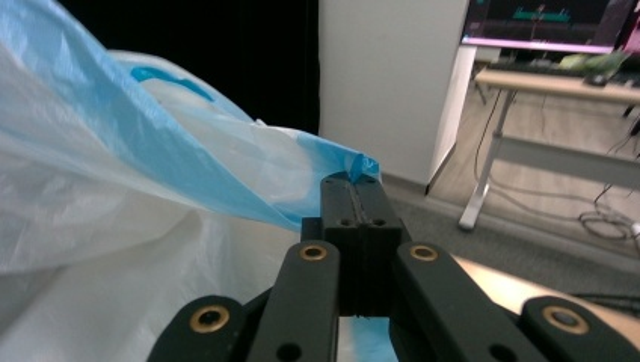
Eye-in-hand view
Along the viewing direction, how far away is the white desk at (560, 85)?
48.2 in
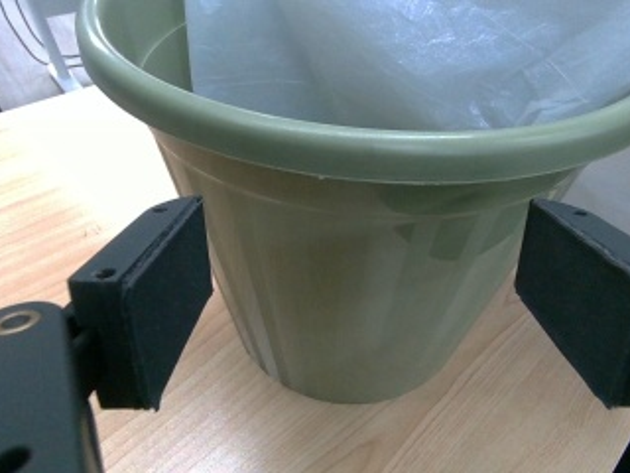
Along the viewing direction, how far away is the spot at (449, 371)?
10.4 in
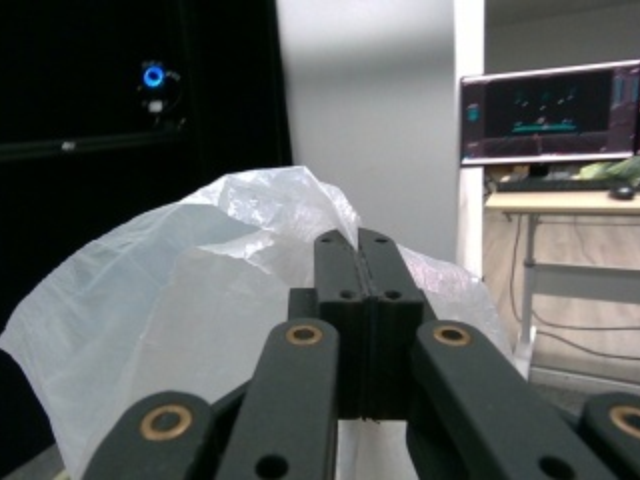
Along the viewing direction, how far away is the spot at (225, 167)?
66.9 in
